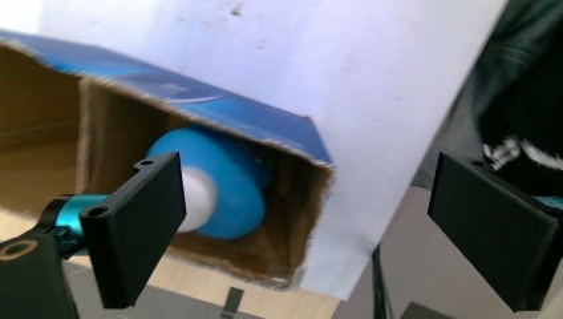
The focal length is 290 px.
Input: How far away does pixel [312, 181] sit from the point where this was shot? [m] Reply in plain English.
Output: Looking through the camera, pixel [312, 181] is about 0.222 meters away.
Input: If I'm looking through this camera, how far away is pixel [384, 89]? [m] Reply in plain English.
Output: From where the picture was taken, pixel [384, 89] is about 0.324 meters away.
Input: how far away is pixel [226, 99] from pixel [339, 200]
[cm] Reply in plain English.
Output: The estimated distance from pixel [226, 99] to pixel [339, 200] is 19.5 centimeters.
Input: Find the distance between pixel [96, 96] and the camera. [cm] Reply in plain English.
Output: The z-distance from the camera to pixel [96, 96] is 16.6 centimeters.
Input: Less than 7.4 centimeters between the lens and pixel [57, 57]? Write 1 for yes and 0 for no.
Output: 0
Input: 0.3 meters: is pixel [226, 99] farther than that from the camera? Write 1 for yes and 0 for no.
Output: 0
